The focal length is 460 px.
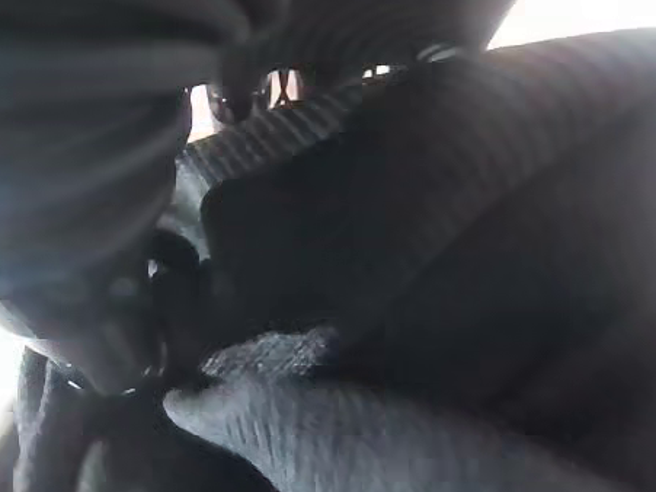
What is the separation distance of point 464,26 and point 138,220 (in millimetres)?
61

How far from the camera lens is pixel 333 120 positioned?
90 mm

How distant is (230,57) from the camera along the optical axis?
0.073m

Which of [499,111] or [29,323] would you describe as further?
[499,111]

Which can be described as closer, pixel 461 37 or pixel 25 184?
pixel 25 184

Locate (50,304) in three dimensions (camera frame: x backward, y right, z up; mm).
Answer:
(-61, -40, -8)

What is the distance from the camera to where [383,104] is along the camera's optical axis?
88mm

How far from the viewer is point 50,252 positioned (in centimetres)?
5.5

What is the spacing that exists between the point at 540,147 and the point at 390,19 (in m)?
0.032

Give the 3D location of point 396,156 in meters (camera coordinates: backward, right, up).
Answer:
(-0.084, 0.011, 0.015)

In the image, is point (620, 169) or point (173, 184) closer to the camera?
point (173, 184)

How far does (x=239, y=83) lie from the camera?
0.305 feet

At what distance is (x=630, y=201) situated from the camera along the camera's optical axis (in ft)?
0.283

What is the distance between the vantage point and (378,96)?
0.292 ft

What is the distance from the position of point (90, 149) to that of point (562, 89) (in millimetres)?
73

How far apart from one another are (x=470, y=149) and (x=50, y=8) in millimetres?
64

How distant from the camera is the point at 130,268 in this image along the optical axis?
67 mm

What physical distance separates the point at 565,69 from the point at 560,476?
6.3cm

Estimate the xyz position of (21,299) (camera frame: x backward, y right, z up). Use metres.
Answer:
(-0.058, -0.042, -0.007)

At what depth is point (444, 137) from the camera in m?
0.083
